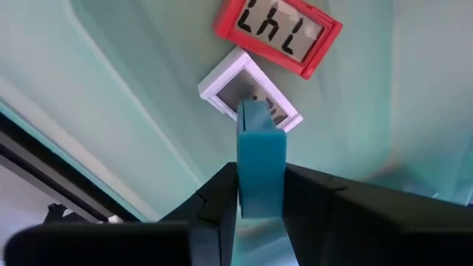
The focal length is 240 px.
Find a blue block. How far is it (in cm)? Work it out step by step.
Location: (261, 140)
Endpoints: (237, 159), (285, 159)
Apparent span = 285 - 237 = 48 px
Physical span: about 1.6 cm
Depth = focal length * physical span / apparent span = 240 * 1.6 / 48 = 8.0 cm
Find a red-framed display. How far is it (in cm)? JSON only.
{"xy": [281, 29], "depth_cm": 12.6}
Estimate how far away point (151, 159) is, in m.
0.17
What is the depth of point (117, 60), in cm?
13.0
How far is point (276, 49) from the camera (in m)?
0.13
